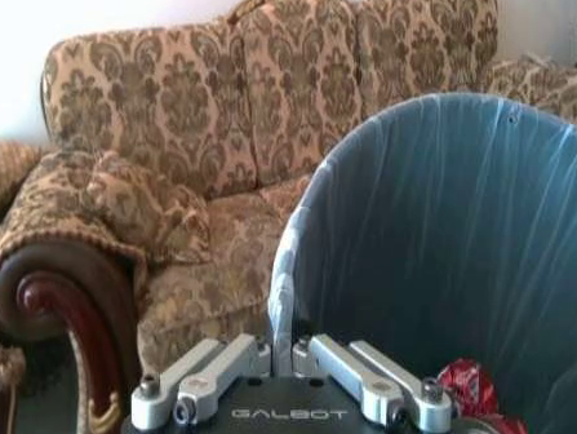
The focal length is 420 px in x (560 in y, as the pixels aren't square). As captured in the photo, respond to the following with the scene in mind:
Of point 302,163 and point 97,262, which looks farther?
point 302,163

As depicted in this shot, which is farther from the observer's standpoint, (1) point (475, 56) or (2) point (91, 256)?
(1) point (475, 56)

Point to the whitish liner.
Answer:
(282, 304)

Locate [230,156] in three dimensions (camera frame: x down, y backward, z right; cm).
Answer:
(-18.4, -167.8, -23.8)

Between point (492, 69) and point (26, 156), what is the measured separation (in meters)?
2.05

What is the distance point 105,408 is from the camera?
110.7 cm

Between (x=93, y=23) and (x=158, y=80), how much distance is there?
1.357ft

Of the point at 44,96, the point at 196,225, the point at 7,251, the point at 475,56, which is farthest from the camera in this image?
the point at 475,56

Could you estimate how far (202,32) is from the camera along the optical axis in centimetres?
160.6

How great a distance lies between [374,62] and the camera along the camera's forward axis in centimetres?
187.9

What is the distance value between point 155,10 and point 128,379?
119.0 cm

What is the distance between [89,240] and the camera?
1.03 metres

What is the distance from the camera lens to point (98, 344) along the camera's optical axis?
106.9 centimetres

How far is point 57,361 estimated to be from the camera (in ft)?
3.61

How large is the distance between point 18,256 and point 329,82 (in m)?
1.29

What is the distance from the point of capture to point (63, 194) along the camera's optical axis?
1.14 metres

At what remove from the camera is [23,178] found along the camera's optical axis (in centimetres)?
137.9

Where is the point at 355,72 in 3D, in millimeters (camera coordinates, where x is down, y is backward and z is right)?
(-480, -1866, 292)
